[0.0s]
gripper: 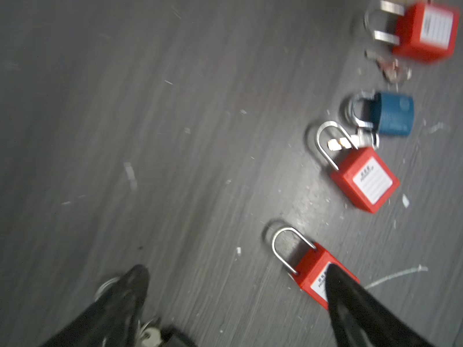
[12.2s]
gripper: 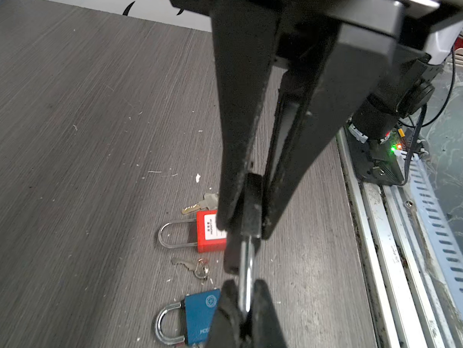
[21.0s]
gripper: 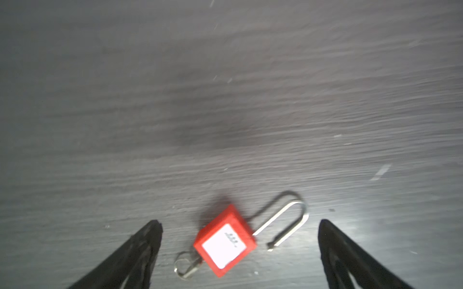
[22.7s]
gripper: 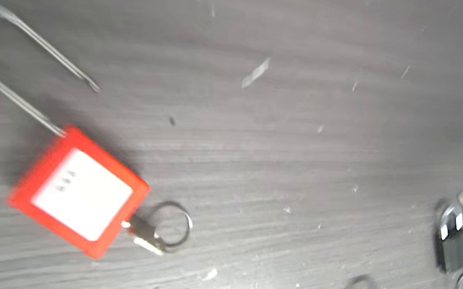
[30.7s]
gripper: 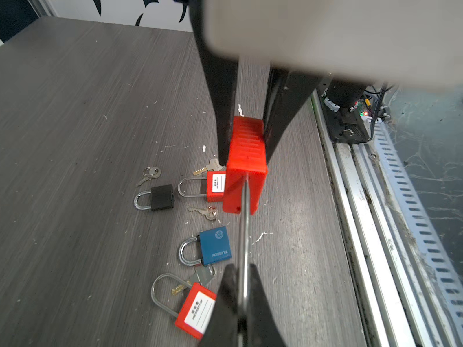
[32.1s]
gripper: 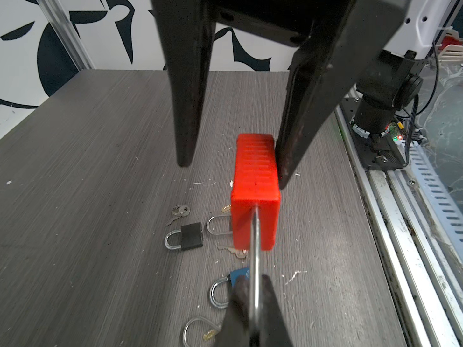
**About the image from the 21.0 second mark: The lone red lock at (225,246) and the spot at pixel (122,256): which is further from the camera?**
the lone red lock at (225,246)

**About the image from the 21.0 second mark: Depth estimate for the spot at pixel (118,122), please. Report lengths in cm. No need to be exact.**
Around 16 cm.

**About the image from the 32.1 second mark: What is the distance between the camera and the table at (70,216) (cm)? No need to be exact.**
Depth: 36 cm.

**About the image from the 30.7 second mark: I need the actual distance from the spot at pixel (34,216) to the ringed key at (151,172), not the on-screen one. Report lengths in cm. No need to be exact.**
~15 cm

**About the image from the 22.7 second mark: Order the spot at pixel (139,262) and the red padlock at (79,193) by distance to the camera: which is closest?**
The nearer one is the red padlock at (79,193).

